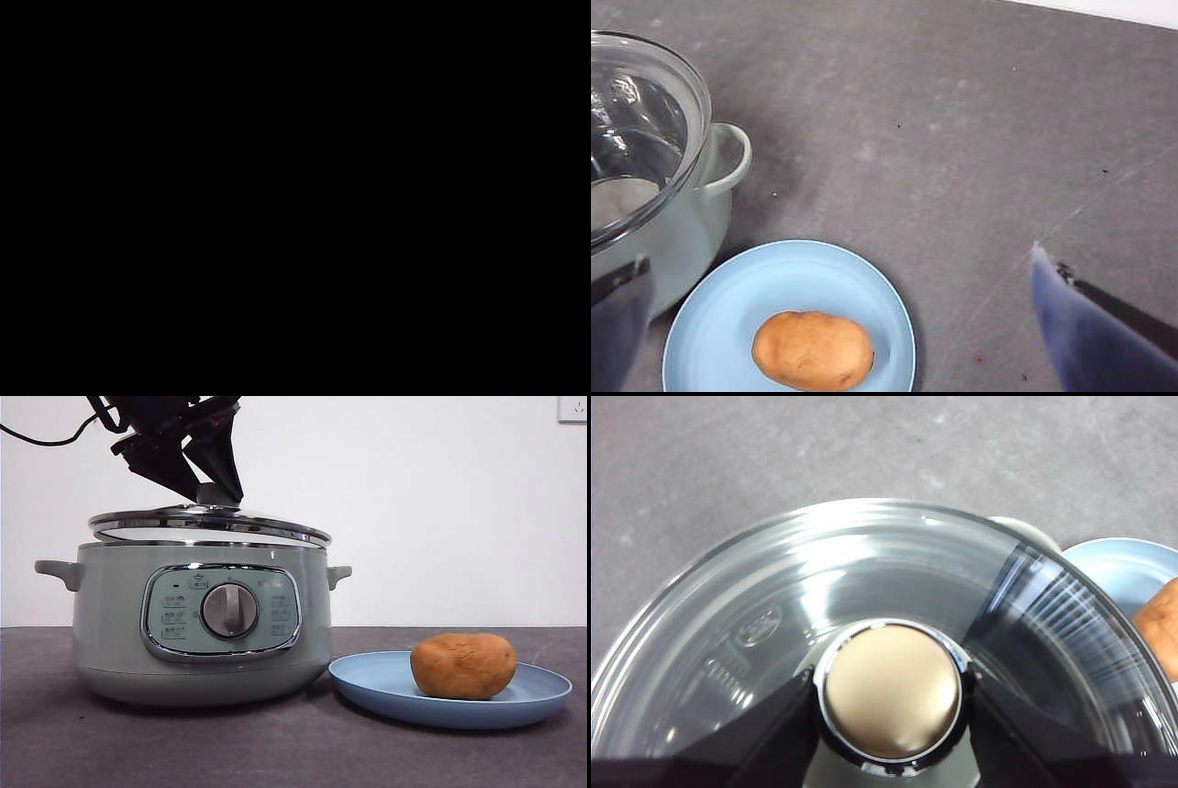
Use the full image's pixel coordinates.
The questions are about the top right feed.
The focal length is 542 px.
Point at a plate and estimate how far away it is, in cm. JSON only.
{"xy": [729, 339], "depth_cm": 46.2}
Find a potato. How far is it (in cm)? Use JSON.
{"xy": [812, 351], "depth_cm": 40.4}
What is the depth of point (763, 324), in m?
0.43
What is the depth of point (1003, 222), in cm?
54.0
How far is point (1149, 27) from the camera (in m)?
0.74
